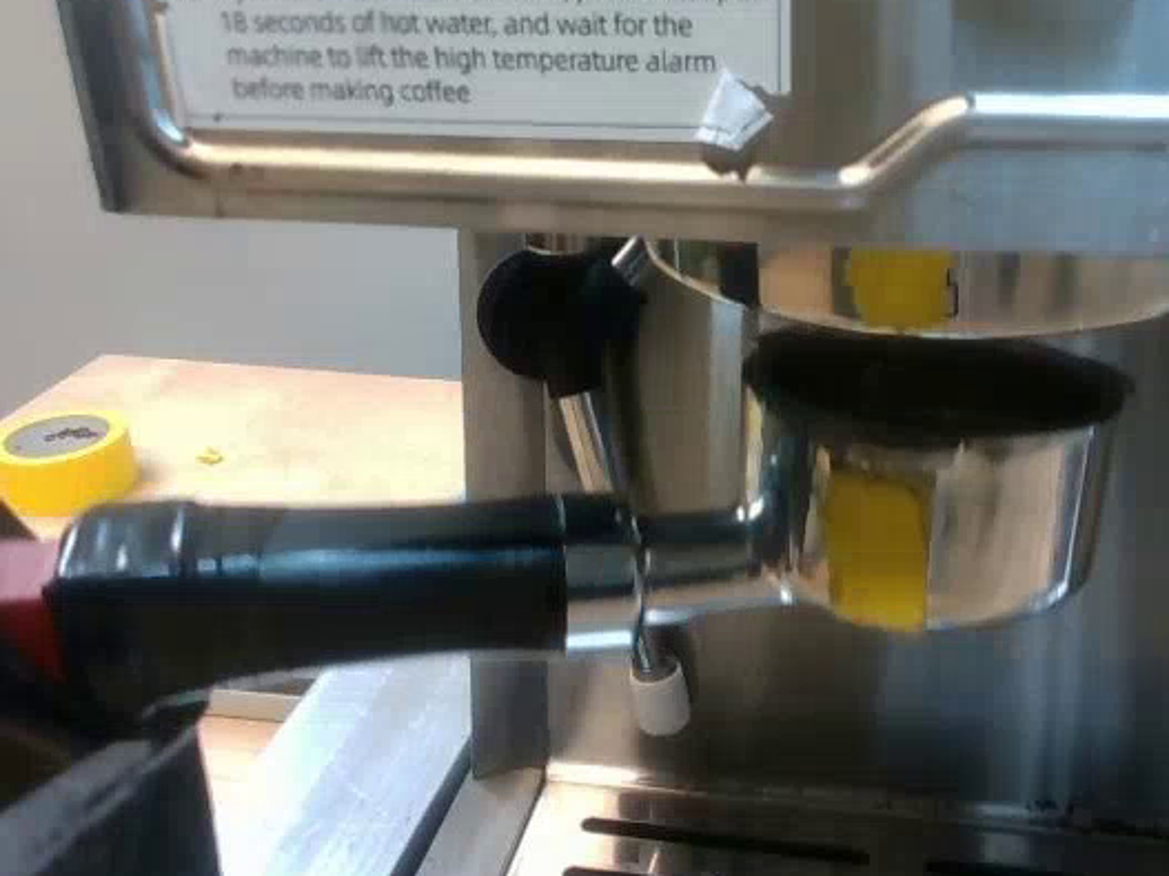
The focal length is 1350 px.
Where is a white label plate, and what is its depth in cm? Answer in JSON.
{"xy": [466, 43], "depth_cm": 14.6}
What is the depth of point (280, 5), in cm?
14.6
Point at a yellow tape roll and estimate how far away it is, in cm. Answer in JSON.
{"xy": [67, 464], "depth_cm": 54.8}
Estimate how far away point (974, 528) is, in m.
0.200
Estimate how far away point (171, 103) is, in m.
0.152
